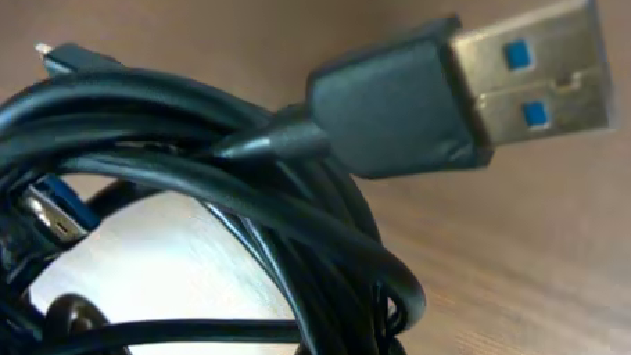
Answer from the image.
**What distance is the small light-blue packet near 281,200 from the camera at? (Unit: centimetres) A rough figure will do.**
I don't see a small light-blue packet.

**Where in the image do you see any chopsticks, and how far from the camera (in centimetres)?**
I can't find the chopsticks in this picture.

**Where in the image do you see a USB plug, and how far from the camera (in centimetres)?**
531,70, 6 cm

